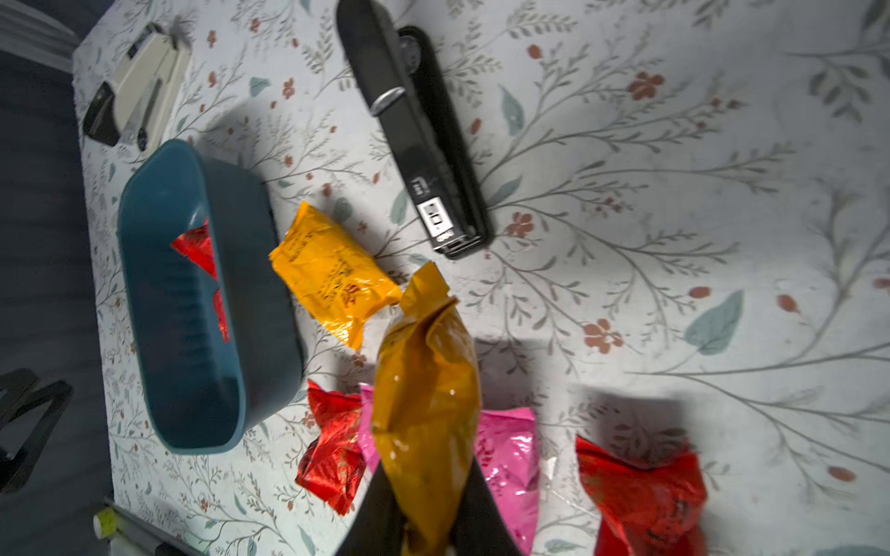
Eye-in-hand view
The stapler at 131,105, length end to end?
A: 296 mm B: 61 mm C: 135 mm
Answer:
C
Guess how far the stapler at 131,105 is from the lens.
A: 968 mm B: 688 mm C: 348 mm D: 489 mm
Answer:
C
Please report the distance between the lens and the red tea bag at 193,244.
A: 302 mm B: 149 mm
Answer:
A
